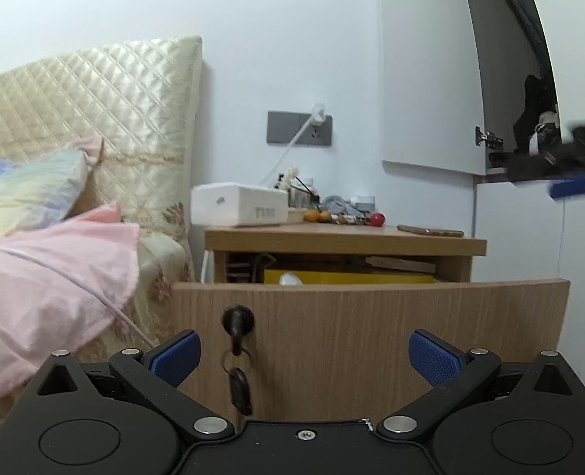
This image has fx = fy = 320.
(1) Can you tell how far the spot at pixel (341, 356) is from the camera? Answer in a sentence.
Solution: I'd say 0.226 metres.
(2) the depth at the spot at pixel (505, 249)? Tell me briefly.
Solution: 0.736 metres or so.
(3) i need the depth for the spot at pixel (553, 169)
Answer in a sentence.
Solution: Its depth is about 0.136 metres.
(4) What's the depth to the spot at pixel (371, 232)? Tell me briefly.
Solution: Somewhere near 0.424 metres.
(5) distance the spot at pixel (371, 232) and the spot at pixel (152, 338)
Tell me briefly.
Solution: Approximately 0.317 metres.
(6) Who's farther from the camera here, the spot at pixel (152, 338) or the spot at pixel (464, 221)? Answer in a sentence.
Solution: The spot at pixel (464, 221) is deeper.
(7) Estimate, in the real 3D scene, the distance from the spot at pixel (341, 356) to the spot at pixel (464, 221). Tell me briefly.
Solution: About 0.834 metres, straight-line.
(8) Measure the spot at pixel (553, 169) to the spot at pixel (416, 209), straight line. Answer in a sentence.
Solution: They're about 0.762 metres apart.
